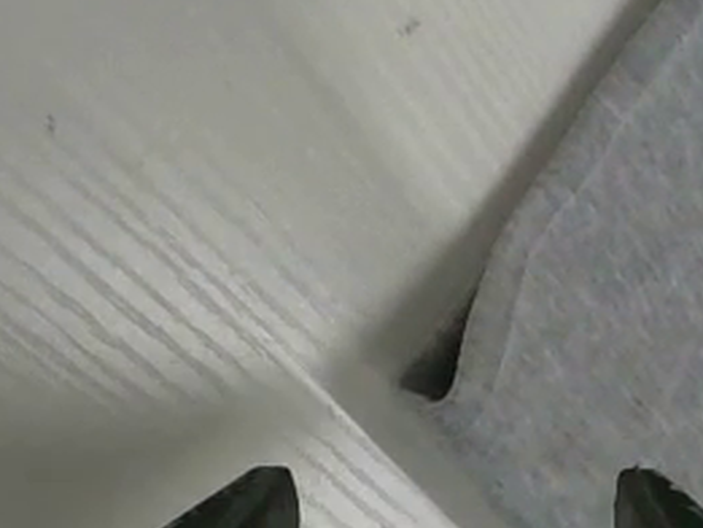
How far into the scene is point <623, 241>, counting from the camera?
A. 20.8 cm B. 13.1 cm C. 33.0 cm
A
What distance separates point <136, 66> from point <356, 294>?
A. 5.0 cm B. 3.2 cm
A
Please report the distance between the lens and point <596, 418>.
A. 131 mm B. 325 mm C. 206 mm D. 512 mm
C
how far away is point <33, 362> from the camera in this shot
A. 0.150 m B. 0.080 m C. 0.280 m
A
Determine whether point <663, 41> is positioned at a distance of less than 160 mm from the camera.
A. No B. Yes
A
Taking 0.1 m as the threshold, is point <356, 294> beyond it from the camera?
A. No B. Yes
B
